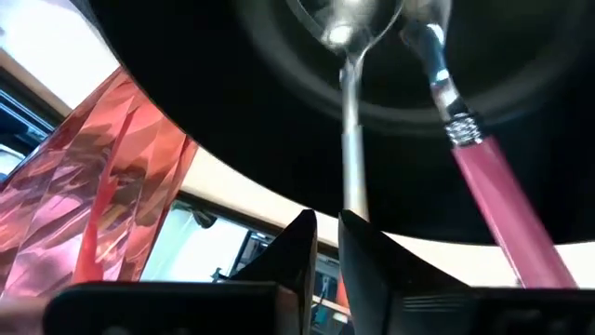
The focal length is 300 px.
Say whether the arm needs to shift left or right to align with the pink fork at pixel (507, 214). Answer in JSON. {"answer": "right"}
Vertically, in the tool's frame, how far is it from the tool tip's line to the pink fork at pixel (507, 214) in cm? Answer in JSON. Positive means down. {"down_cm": -0.6}
